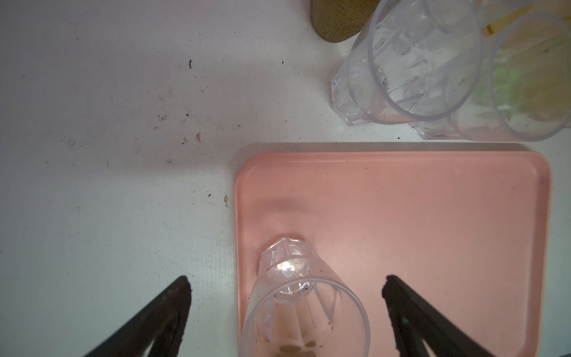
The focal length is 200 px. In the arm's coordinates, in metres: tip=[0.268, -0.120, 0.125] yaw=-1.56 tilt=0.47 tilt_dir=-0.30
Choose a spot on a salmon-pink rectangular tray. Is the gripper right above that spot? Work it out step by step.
Salmon-pink rectangular tray: at (437, 218)
Going straight down, the gripper lands at: (268, 225)
Offset right in the picture ≈ 0.200 m
Offset up in the picture ≈ 0.000 m
Picture right, in the arm's axes = (cos(yaw), sin(yaw)) = (cos(-1.56), sin(-1.56)) = (0.011, -1.000)
Picture up, in the arm's axes = (-sin(yaw), cos(yaw)) = (1.000, 0.011)
Move = offset right × picture right + offset up × picture up = 0.200 × (0.011, -1.000) + 0.000 × (1.000, 0.011) = (0.002, -0.200) m
New position = tip + move = (0.268, -0.120) + (0.002, -0.200) = (0.270, -0.320) m
Length of the move = √(0.002² + (-0.200)²) = 0.200 m
Lined up (within 0.02 m)? 0.200 ≥ 0.02, so no
